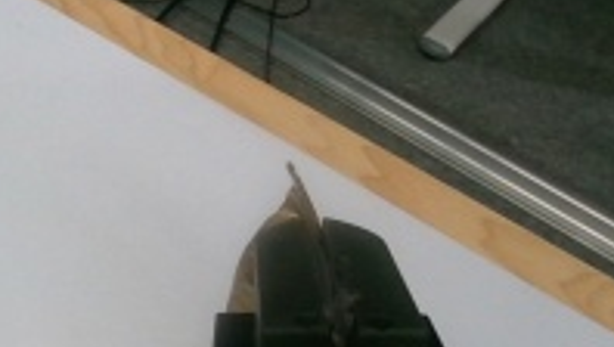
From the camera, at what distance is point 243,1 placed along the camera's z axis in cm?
147.8

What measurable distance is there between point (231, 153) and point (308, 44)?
3.554 feet

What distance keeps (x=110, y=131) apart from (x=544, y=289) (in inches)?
9.42

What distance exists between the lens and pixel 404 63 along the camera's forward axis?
141.9 cm

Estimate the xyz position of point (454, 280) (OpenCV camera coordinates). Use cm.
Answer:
(7.1, 5.3, 33.2)

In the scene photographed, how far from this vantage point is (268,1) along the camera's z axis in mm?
1489

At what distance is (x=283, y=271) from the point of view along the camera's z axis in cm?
9.4

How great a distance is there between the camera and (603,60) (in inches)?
59.39

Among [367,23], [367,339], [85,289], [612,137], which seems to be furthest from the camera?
[367,23]

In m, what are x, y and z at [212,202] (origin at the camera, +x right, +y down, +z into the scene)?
(-0.049, 0.015, 0.341)

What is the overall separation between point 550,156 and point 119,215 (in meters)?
1.126

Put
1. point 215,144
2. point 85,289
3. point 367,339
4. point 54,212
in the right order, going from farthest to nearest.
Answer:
point 215,144 → point 54,212 → point 85,289 → point 367,339

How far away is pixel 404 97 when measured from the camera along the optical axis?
1359 mm

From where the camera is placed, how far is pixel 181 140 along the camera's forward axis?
363 mm

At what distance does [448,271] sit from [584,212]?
996 mm

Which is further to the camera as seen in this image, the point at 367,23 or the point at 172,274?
the point at 367,23

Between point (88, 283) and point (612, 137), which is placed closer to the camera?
point (88, 283)

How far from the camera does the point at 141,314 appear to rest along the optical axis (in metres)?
0.296

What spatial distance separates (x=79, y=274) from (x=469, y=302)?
185mm

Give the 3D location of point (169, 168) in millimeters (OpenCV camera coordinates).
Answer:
(-73, -2, 350)

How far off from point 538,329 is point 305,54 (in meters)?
1.128

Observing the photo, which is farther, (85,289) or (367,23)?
(367,23)

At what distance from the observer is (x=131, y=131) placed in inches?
14.28
